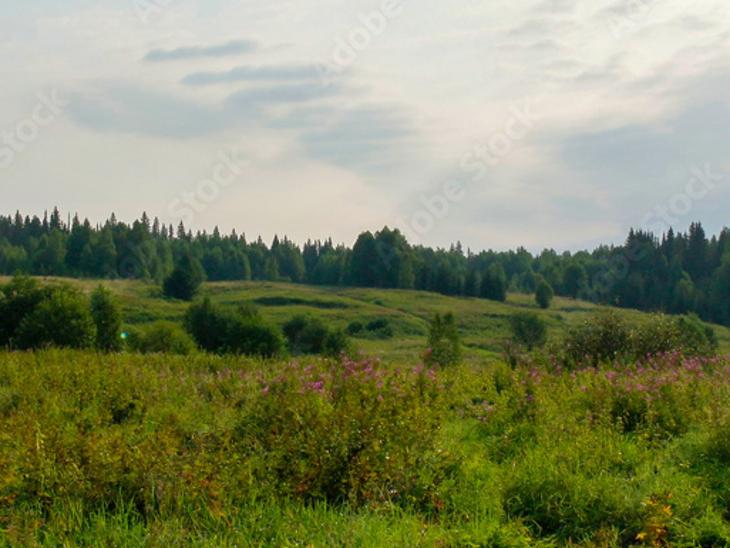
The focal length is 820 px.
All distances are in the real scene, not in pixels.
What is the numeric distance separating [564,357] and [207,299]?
56360 millimetres

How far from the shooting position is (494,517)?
19.1ft

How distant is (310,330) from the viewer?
7802 cm

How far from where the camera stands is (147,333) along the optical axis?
48971mm

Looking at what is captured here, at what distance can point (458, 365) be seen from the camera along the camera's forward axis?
13834mm

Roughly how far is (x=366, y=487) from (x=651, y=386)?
5002 millimetres

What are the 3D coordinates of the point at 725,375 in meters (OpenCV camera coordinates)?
(4.56, 1.27, 10.94)

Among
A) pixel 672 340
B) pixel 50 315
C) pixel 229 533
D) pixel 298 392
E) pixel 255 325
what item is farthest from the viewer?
pixel 255 325

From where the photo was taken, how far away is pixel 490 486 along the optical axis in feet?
20.9

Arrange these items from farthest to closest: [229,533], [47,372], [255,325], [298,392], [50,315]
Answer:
[255,325] > [50,315] > [47,372] > [298,392] > [229,533]

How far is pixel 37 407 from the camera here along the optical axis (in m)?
7.78

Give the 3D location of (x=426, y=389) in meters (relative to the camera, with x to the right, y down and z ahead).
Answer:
(0.66, 1.27, 9.22)

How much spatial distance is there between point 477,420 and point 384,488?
3.47 meters

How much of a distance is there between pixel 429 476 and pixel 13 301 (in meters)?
45.3

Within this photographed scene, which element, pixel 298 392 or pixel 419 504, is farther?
pixel 298 392

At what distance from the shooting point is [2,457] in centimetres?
558

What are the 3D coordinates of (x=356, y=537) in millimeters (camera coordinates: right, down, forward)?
(-61, 1513, 4806)

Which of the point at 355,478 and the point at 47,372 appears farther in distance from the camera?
the point at 47,372

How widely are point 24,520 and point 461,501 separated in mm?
2962

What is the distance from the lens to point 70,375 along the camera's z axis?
9.51 meters

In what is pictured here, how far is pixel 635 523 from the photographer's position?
19.0 feet

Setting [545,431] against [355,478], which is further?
[545,431]

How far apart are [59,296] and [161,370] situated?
34.2 m
